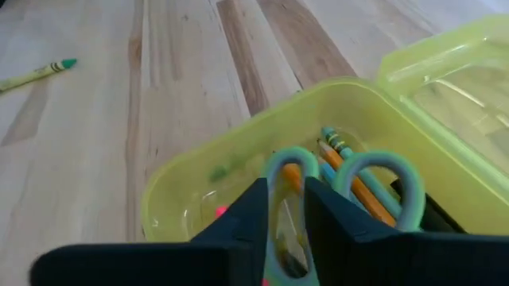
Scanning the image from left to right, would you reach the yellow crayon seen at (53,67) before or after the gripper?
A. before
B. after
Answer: A
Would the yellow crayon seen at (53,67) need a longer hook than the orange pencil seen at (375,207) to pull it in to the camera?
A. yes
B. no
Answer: A
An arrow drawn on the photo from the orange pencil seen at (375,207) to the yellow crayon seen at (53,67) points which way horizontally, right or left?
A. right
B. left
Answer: B
